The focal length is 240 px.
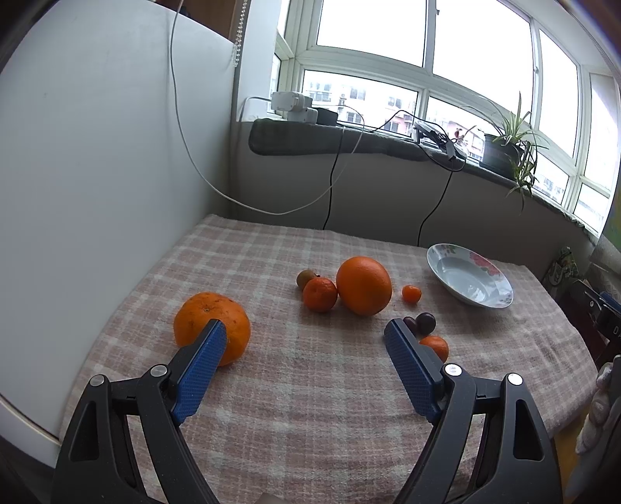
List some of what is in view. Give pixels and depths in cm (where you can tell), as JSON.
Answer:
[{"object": "mandarin", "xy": [203, 320]}, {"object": "tangerine", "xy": [319, 295], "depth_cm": 26.9}, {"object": "plaid cloth", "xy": [310, 387], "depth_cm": 19.3}, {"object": "brown fruit", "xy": [305, 277], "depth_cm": 30.3}, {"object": "small orange", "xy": [437, 346]}, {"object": "tiny orange", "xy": [411, 293], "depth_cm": 30.1}]

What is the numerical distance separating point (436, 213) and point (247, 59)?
24.32 inches

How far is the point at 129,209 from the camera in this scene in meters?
0.235

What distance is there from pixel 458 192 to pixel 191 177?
61.1 centimetres

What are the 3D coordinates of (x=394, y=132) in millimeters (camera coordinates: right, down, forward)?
(477, -678, 1101)

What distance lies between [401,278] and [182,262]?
1.108 feet

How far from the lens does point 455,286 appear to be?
34.2cm

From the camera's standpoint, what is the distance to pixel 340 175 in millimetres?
516

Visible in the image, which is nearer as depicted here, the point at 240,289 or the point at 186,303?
the point at 186,303

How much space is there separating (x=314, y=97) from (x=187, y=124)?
102.5cm

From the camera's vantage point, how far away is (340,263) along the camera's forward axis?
0.370 metres

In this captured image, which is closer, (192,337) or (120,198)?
(192,337)

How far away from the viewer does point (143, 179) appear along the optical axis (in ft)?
0.821

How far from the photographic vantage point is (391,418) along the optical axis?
16.7cm

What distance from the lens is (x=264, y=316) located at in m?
0.261

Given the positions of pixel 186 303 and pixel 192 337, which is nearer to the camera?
pixel 192 337

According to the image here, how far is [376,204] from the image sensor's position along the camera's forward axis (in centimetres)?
54.4

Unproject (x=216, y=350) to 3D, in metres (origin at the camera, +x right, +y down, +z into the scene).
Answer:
(-0.041, 0.042, 0.098)
